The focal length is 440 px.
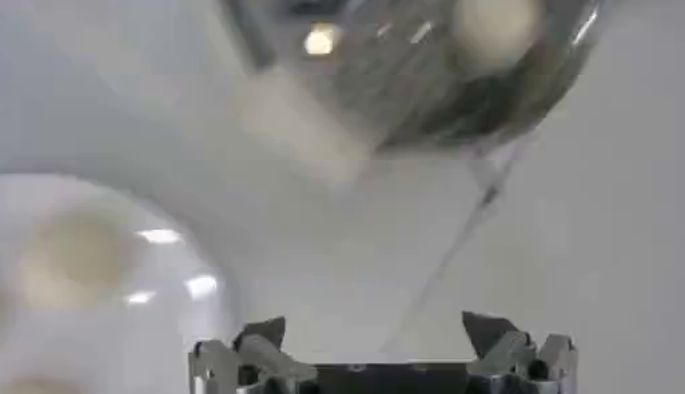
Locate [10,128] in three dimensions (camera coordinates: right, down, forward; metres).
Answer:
(-0.270, -0.055, 0.361)

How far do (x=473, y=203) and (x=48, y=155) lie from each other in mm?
470

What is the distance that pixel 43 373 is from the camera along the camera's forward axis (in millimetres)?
388

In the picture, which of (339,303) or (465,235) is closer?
(339,303)

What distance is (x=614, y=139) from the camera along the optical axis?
62.1 centimetres

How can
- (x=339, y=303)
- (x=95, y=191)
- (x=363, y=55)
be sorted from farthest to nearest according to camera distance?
(x=339, y=303) → (x=95, y=191) → (x=363, y=55)

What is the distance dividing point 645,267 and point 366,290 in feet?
1.717

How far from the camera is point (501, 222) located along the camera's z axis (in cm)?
59.4

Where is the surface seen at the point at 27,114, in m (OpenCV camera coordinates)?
(-0.258, -0.067, 0.365)

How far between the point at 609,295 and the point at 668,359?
8.44 inches

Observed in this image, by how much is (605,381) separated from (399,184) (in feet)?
1.759

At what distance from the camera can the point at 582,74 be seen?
600 millimetres

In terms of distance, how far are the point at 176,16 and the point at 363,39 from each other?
0.602ft

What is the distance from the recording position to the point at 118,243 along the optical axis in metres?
0.399

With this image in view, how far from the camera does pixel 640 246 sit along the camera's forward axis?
0.705m

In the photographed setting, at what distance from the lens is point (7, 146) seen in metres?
0.361

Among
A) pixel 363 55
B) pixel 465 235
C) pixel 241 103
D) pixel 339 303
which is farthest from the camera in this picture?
pixel 465 235

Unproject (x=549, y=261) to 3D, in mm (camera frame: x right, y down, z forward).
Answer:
(315, 97, 645)

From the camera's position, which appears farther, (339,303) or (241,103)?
(339,303)

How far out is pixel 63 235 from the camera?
1.249 feet

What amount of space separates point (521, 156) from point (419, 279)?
224 mm

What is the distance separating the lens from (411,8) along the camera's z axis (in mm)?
348
